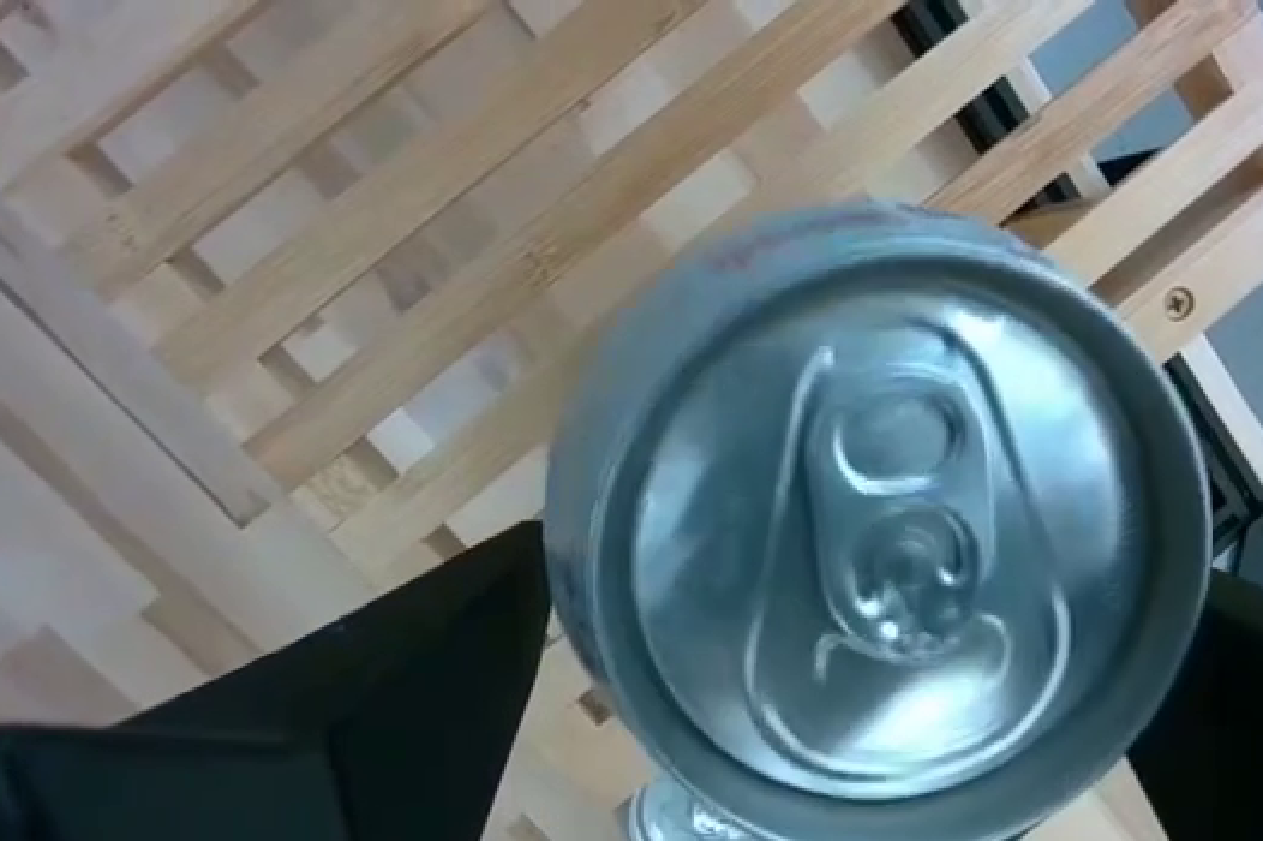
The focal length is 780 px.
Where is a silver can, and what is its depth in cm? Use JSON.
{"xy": [877, 515], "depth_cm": 7.6}
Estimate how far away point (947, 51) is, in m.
0.180
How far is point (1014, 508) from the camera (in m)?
0.078
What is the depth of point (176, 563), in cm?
33.2
